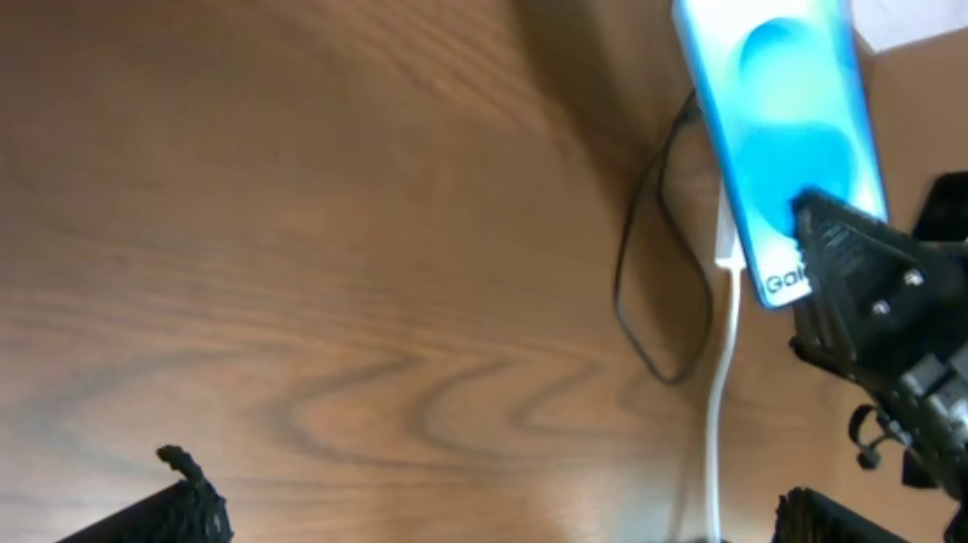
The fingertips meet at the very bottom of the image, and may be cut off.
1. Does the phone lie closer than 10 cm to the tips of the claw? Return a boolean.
False
